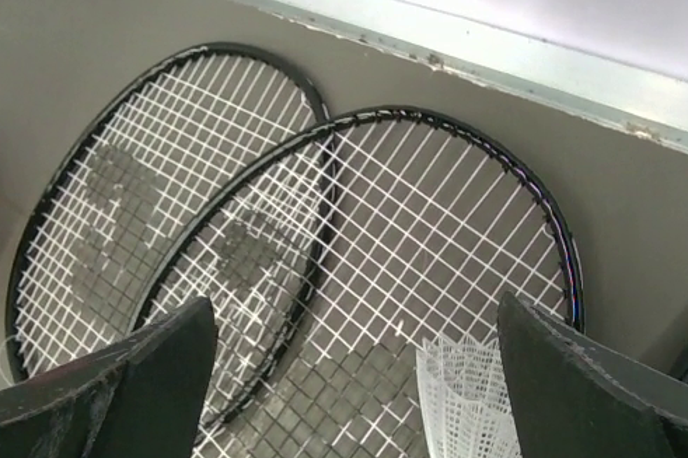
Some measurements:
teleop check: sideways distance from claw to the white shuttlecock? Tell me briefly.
Something like 3.5 cm right.
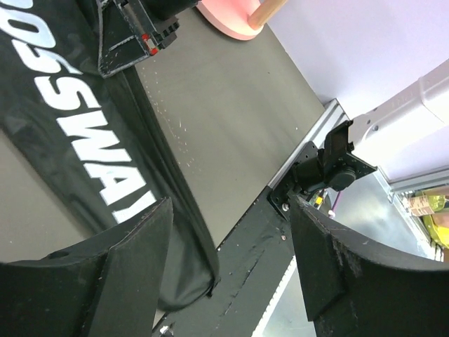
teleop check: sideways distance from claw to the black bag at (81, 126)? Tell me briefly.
Something like 16.5 cm left.
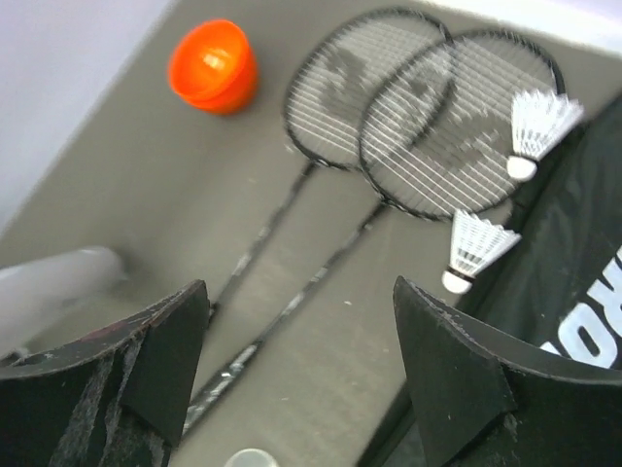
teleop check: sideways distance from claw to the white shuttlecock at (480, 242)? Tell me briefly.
Something like 16.5 cm right.
